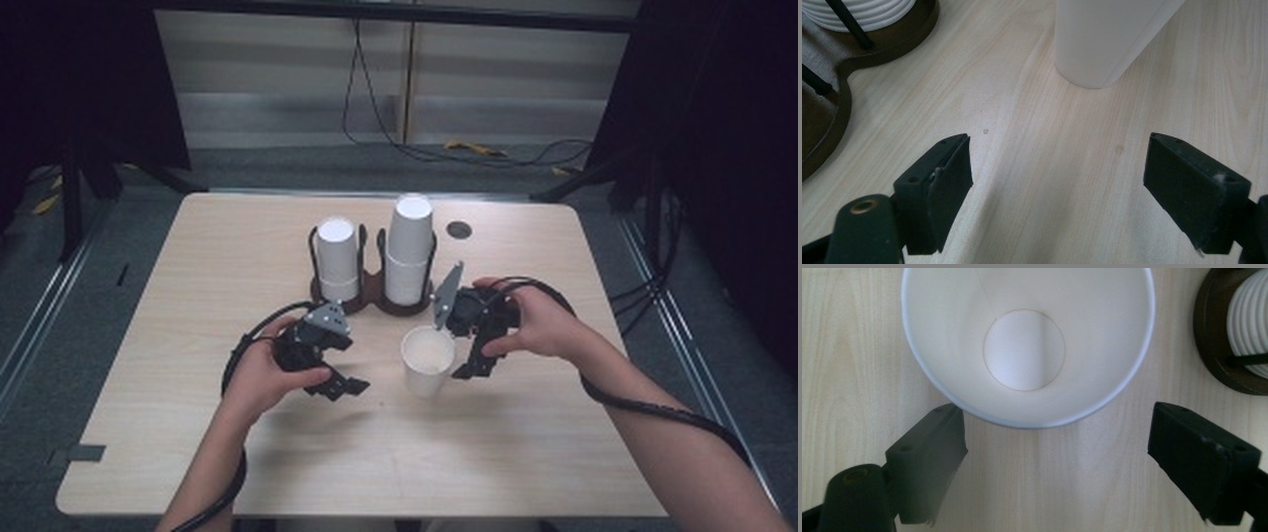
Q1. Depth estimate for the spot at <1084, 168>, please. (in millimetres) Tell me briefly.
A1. Somewhere near 144 millimeters.

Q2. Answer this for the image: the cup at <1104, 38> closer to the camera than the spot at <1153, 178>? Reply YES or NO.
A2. NO.

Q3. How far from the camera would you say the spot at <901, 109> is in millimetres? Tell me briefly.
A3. About 150 millimeters from the camera.

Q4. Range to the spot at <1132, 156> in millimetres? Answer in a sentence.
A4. I'd say 150 millimeters.

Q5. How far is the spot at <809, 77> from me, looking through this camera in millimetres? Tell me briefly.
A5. Somewhere near 126 millimeters.

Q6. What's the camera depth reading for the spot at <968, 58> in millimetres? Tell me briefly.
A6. 171 millimeters from the camera.

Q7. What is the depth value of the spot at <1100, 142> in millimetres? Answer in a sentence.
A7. The spot at <1100, 142> sits about 152 millimeters away.

